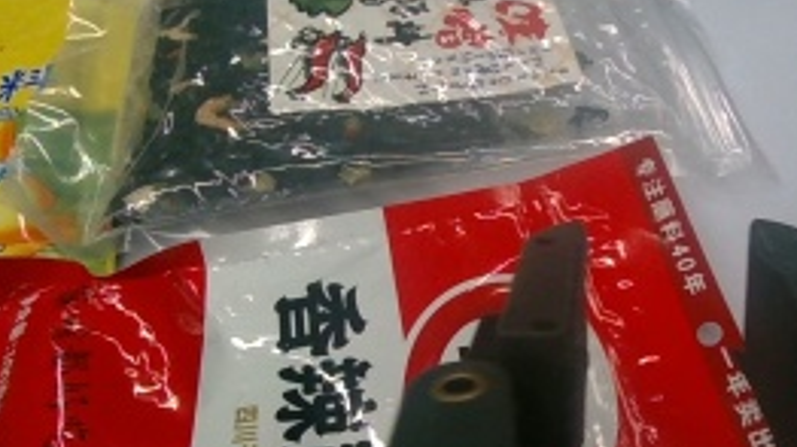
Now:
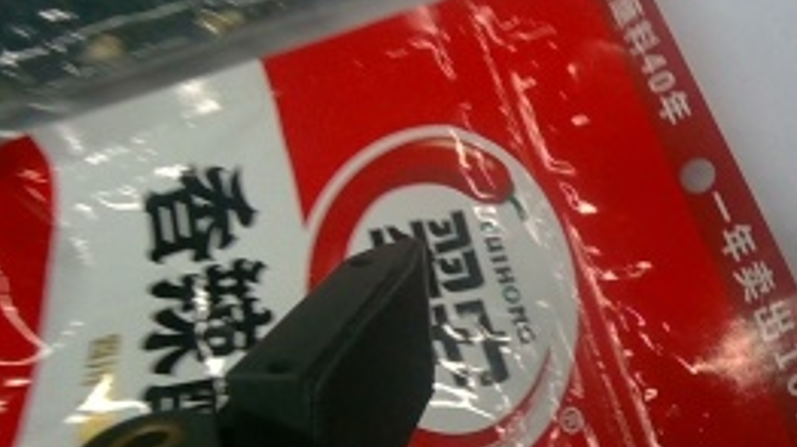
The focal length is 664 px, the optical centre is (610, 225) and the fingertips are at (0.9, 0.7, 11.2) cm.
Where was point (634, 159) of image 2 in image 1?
[662, 317]
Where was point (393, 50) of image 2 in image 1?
[483, 214]
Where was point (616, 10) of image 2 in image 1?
[655, 209]
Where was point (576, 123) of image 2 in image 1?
[621, 286]
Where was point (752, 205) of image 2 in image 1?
[748, 358]
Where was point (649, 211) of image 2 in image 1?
[672, 355]
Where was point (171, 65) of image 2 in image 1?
[309, 202]
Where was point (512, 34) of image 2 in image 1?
[576, 216]
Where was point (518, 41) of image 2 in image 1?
[579, 220]
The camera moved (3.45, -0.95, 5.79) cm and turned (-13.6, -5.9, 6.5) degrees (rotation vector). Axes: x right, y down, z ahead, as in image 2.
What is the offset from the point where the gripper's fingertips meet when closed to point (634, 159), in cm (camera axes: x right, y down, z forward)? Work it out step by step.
Match in image 1: (662, 317)
Lens distortion: small
With the camera's turn undone = (662, 317) rotated by (13.6, 5.9, -6.5) degrees = (733, 148)
Disparity in x = 733 - 634 = 99 px
Pixels from centre = 733 - 610 = 123 px
Depth = (focal length * move right - pixels from centre * move ahead) / disparity = (664 * 3.45 - 123 * 5.79) / 99 = (2290.8 - 712.17) / 99 = 1578.63 / 99 = 15.9 cm
Right of the camera = (x - centre x) * depth / focal length = (634 - 610) * 15.9 / 664 = 0.6 cm
Down from the camera = (y - centre y) * depth / focal length = (159 - 225) * 15.9 / 664 = -1.6 cm
From the fingertips = (right, down, depth) - fingertips = (0.6, -1.6, 15.9) - (0.9, 0.7, 11.2) = (-0.3, -2.3, 4.7) cm
Between the fingers? no
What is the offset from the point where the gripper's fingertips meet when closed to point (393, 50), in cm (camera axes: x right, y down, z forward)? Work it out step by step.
Match in image 1: (483, 214)
Lens distortion: small
With the camera's turn undone = (483, 214) rotated by (13.6, 5.9, -6.5) degrees = (541, 65)
Disparity in x = 541 - 393 = 148 px
Pixels from centre = 541 - 610 = -69 px
Depth = (focal length * move right - pixels from centre * move ahead) / disparity = (664 * 3.45 - (-69) * 5.79) / 148 = (2290.8 - (-399.51)) / 148 = 2690.31 / 148 = 18.2 cm
Right of the camera = (x - centre x) * depth / focal length = (393 - 610) * 18.2 / 664 = -5.9 cm
Down from the camera = (y - centre y) * depth / focal length = (50 - 225) * 18.2 / 664 = -4.8 cm
From the fingertips = (right, down, depth) - fingertips = (-5.9, -4.8, 18.2) - (0.9, 0.7, 11.2) = (-6.8, -5.5, 7.0) cm
Between the fingers? no
